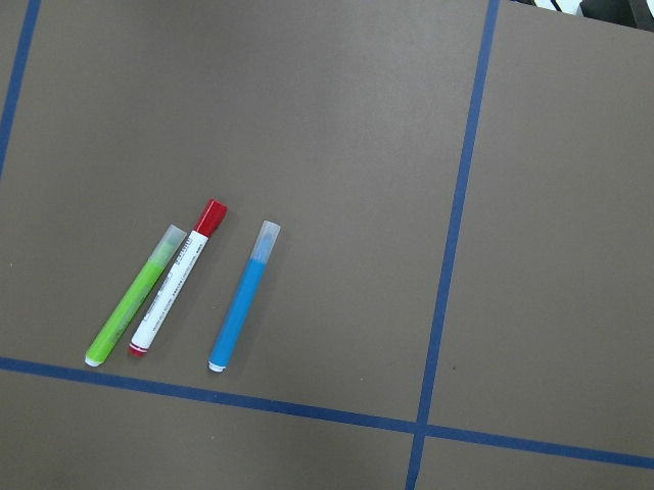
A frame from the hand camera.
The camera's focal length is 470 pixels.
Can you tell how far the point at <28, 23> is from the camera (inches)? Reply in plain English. The point at <28, 23> sits 16.1 inches from the camera.
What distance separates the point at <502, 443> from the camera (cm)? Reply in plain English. In camera coordinates, the point at <502, 443> has a depth of 41.8 centimeters.
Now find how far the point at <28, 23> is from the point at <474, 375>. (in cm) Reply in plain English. In the real scene, the point at <474, 375> and the point at <28, 23> are separated by 49.9 centimeters, point to point.
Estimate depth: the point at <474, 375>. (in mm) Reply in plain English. From the viewpoint of this photo, the point at <474, 375> is 420 millimeters away.
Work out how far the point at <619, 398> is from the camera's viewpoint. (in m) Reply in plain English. The point at <619, 398> sits 0.428 meters from the camera.
